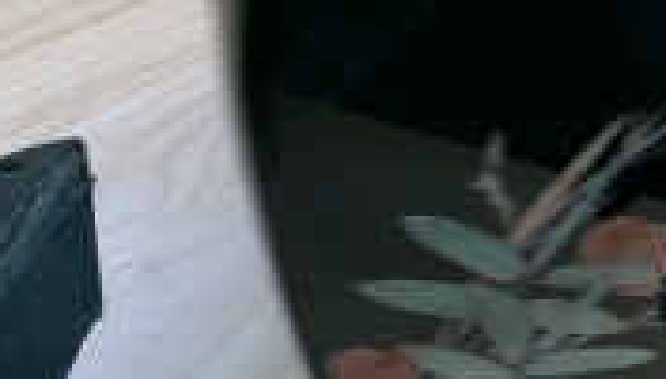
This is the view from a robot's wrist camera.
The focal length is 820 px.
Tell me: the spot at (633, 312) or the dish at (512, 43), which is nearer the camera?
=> dish at (512, 43)
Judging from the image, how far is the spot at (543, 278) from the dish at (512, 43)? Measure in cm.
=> 4
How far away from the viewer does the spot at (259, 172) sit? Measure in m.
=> 0.08
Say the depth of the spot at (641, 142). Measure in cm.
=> 9
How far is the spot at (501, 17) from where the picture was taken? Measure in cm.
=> 8
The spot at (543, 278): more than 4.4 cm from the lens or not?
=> yep
